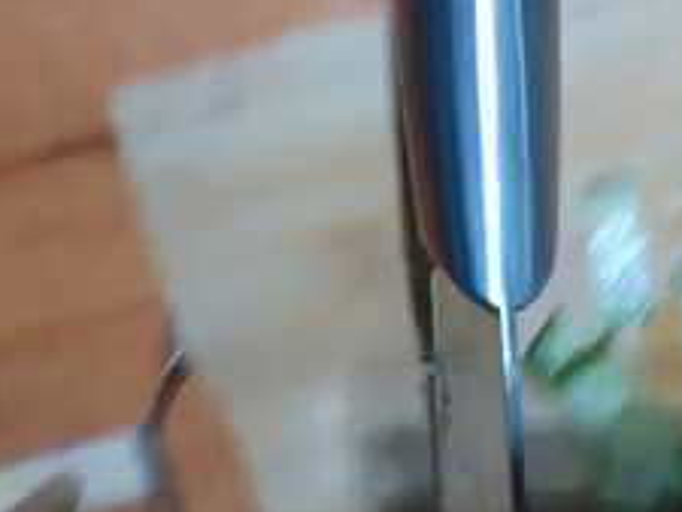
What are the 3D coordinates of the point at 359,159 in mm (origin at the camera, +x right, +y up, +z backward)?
(5, 26, -362)

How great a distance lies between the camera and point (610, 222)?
0.36 m

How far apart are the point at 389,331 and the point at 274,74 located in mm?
75

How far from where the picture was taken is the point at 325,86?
0.36 m

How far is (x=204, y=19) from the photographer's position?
1.254 ft

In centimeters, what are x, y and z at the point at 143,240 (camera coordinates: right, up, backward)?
(-5.6, 0.4, -38.5)

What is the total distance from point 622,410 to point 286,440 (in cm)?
8.8

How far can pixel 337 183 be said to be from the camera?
0.36m

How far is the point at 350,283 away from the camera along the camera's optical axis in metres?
0.36

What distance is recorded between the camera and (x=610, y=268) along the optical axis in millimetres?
356

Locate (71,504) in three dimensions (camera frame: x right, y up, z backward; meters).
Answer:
(-0.073, -0.068, -0.368)

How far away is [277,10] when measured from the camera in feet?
1.25

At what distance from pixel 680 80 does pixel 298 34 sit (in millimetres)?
98

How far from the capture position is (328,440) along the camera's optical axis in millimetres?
365

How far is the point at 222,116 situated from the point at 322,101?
27 mm

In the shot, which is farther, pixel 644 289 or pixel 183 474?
pixel 183 474

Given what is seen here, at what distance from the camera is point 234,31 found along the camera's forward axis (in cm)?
38.2

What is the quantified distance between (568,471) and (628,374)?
29 mm

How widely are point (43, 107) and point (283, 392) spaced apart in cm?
10.7

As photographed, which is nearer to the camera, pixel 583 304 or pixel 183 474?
pixel 583 304
